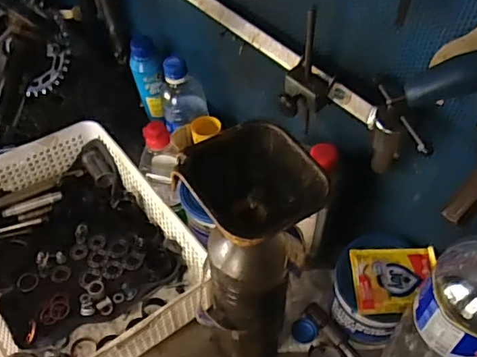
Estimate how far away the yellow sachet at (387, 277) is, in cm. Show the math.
Endpoints: (349, 261), (436, 261)
Real span ≈ 9.6 cm
Apparent span = 436 − 349 = 87 px
Focal length ≈ 510 px
Distance from the camera = focal length × real span ÷ apparent span = 510 × 9.6 ÷ 87 = 56.3 cm
